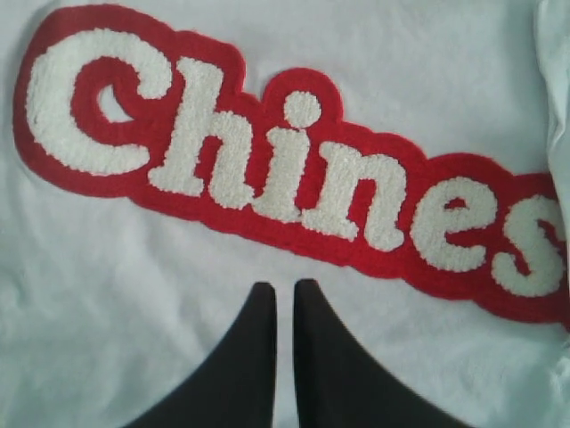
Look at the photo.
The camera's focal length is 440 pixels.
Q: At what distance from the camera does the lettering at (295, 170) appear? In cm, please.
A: That's 21.1 cm.
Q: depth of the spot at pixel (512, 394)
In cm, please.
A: Around 20.1 cm.
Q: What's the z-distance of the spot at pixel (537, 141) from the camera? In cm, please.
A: Estimated at 20.6 cm.
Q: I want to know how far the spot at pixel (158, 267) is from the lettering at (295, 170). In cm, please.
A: Estimated: 8.0 cm.
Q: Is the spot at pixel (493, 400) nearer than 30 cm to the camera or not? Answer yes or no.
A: Yes.
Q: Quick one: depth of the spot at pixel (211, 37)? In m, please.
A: About 0.212 m from the camera.
